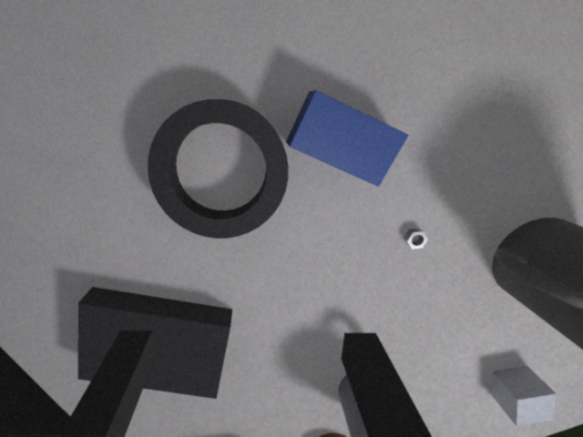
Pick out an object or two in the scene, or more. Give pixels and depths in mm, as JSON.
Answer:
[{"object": "box", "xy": [176, 338], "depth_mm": 291}, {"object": "nut", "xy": [419, 241], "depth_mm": 311}, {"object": "block", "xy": [345, 137], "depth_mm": 244}, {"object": "cube", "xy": [523, 395], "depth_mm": 348}]

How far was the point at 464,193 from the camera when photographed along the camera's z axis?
0.996 ft

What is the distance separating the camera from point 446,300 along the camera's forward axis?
13.42 inches

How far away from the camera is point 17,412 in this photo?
45.2 centimetres

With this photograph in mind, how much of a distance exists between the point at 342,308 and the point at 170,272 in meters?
0.172

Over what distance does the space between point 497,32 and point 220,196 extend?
245 millimetres

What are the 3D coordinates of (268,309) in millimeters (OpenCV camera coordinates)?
(-25, 92, 324)

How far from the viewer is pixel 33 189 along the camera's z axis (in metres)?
0.258

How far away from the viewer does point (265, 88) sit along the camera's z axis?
0.254 m

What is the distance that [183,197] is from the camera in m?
0.263

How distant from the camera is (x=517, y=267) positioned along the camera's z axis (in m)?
0.257

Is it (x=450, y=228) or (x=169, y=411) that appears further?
(x=169, y=411)

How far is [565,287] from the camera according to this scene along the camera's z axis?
0.770ft

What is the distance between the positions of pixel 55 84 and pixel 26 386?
0.515 meters

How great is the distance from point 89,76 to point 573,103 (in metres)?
0.382

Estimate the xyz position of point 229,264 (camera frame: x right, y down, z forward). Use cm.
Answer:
(-6.1, 4.4, 30.2)
